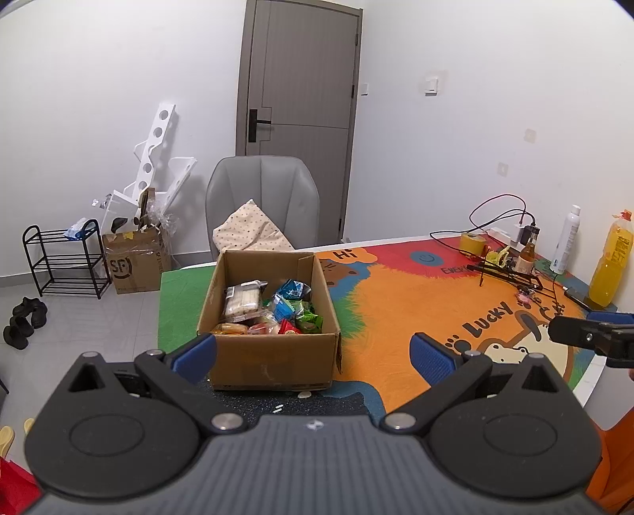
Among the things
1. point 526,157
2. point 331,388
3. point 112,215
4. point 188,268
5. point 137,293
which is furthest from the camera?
point 137,293

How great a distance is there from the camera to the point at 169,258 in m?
1.782

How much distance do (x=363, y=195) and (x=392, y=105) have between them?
28.10 inches

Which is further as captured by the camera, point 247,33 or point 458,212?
point 247,33

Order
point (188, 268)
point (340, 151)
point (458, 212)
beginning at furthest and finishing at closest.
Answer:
point (340, 151), point (458, 212), point (188, 268)

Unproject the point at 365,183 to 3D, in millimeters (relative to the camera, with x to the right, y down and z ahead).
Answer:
(374, -592, 2066)

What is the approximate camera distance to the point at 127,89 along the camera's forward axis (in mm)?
1375

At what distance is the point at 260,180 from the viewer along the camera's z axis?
47.98 inches

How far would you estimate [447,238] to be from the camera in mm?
899

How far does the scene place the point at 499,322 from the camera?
0.498 meters

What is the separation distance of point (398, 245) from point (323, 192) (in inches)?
61.27

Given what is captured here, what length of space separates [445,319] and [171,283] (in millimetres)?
545

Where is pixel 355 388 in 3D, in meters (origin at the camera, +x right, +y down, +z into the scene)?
(0.055, 0.162, 0.361)

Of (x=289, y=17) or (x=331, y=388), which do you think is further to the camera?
(x=289, y=17)

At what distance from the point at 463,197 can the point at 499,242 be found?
0.393 metres

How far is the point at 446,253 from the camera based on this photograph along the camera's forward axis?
78.7cm

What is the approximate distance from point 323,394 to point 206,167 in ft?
6.143

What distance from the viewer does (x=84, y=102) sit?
1.272 metres

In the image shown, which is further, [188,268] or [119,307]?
[119,307]

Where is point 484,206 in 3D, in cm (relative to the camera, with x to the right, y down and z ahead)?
(75.6, -25.9, 113.1)

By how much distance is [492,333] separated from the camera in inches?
18.41

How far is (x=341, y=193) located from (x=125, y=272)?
171.8 centimetres

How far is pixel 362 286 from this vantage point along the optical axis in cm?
60.2
